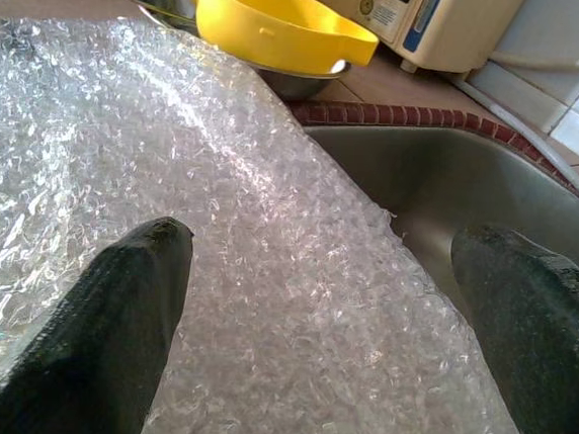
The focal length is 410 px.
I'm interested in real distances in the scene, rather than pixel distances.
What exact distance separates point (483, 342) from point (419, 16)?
41.6 cm

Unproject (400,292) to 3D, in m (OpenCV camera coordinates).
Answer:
(0.039, 0.026, 0.139)

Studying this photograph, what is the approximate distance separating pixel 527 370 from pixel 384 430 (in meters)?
0.043

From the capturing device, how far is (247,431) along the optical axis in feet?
0.293

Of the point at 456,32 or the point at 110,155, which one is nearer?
the point at 110,155

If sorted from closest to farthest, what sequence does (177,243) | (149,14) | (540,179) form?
(177,243) → (149,14) → (540,179)

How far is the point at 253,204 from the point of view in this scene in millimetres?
153

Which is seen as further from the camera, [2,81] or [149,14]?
[149,14]

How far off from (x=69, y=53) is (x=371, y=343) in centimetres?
19.8

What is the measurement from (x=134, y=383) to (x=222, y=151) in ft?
0.387

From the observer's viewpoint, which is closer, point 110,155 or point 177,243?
point 177,243

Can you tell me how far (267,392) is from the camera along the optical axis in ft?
0.321

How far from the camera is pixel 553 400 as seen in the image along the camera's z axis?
0.062 meters

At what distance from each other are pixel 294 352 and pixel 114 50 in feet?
0.623

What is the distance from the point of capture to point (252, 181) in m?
0.163

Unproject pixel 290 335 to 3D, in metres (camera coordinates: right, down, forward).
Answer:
(0.000, 0.033, 0.113)

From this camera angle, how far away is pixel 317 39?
262 mm

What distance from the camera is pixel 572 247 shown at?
382 mm

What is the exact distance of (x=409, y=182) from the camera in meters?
0.444

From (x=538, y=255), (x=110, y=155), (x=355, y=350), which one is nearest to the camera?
(x=538, y=255)

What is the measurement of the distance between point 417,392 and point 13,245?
4.65 inches

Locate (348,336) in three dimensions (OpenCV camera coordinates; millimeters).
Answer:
(18, 35, 119)

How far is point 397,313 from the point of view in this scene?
13.1 cm
